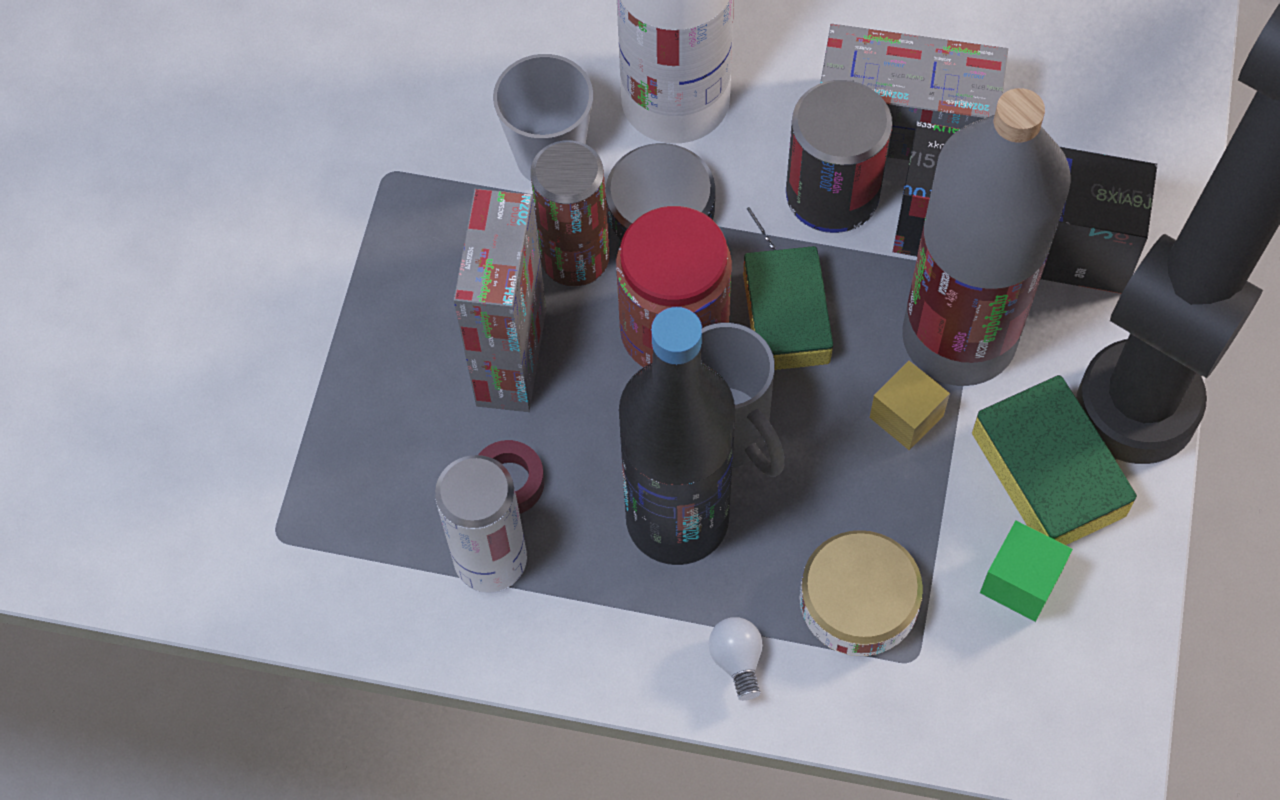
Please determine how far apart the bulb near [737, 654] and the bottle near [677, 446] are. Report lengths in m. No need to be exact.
about 0.2 m
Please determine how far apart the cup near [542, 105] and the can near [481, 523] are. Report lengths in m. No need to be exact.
about 0.4 m
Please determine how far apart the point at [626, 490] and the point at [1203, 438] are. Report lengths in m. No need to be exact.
about 1.2 m
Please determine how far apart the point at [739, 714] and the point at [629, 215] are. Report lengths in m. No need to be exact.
about 0.4 m
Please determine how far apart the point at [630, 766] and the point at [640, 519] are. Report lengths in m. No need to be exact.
about 0.9 m
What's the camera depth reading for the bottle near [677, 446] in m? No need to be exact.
about 1.3 m
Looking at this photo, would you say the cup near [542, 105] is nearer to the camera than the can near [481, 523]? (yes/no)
no
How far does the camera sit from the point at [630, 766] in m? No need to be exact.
about 2.3 m
